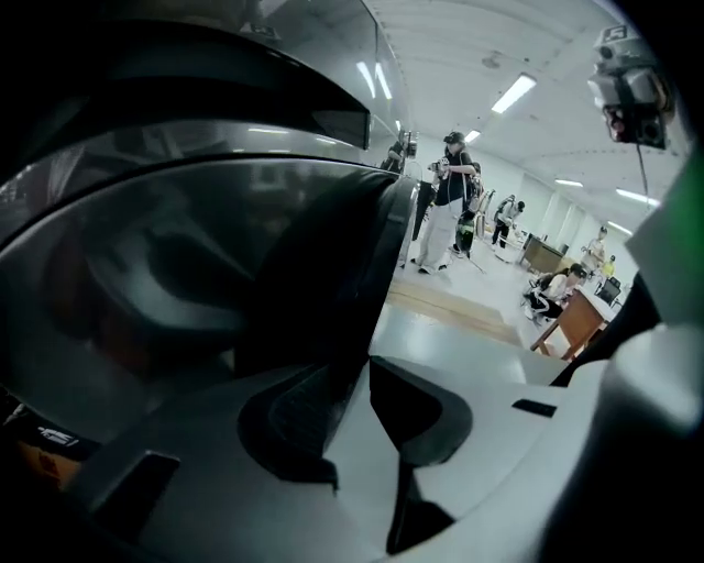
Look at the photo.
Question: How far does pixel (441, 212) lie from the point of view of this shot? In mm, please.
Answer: About 1569 millimetres.

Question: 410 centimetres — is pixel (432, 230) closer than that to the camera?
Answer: Yep.

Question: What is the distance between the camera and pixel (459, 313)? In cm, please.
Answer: About 126.2 centimetres.

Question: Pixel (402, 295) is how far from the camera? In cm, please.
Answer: About 140.5 centimetres.

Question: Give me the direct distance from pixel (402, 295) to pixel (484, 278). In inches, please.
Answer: About 62.9 inches.

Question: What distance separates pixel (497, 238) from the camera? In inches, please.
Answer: About 122.9 inches.

